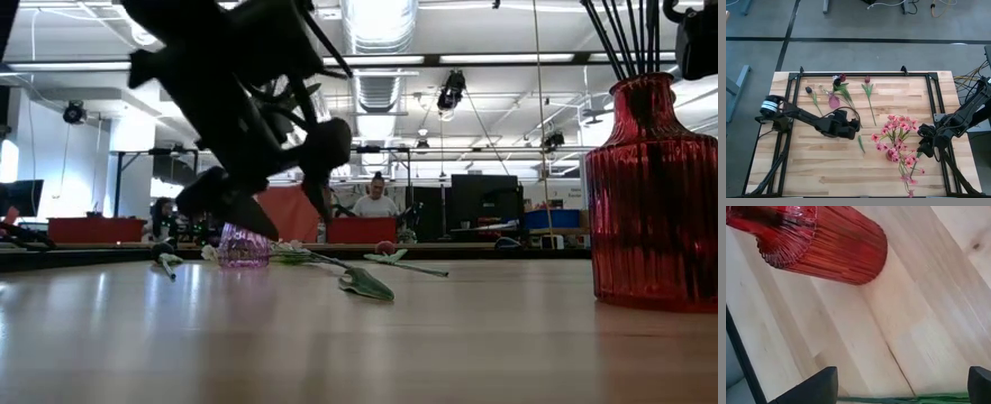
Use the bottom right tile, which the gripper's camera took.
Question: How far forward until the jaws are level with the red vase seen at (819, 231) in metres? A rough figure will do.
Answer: Approximately 0.07 m

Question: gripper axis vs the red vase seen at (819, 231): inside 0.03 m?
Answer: No

